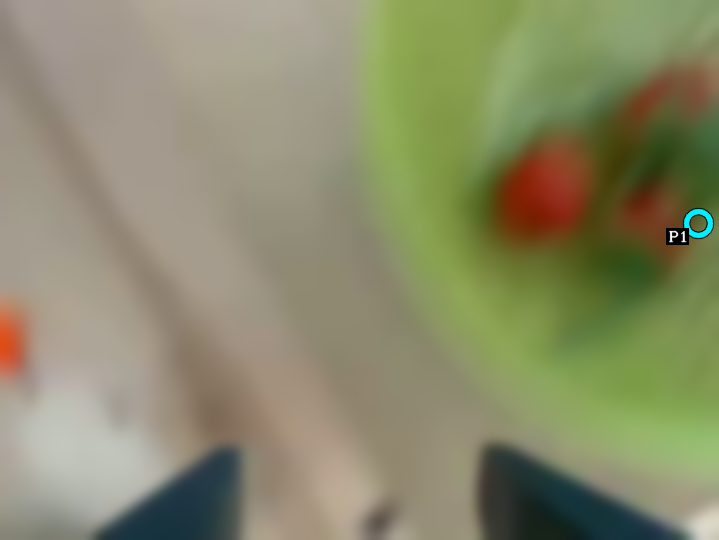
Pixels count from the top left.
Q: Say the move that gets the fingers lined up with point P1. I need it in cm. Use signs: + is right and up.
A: 9.9, 2.6
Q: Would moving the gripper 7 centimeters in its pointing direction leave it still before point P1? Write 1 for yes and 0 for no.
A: 1
